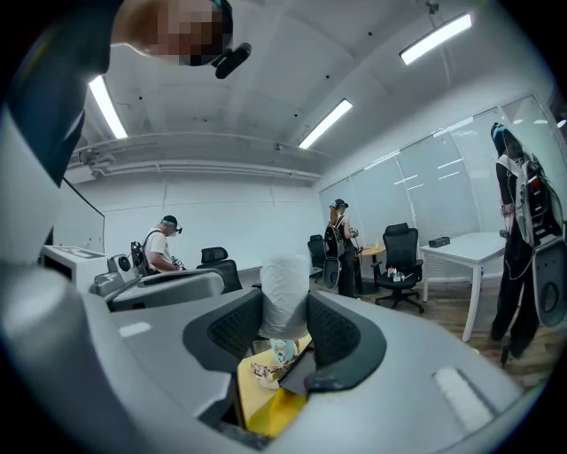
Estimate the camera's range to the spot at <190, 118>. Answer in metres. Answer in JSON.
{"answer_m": 1.74}
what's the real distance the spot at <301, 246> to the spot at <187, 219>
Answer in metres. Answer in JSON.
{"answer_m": 2.50}
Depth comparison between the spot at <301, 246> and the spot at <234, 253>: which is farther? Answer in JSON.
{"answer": "spot at <301, 246>"}
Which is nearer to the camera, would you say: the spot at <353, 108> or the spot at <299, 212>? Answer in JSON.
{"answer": "spot at <353, 108>"}
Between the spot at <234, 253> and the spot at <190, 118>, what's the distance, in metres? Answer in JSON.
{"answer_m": 2.69}
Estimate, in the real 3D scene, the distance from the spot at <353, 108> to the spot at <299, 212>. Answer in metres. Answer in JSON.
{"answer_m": 2.56}
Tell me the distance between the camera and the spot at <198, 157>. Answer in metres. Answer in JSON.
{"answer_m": 2.26}
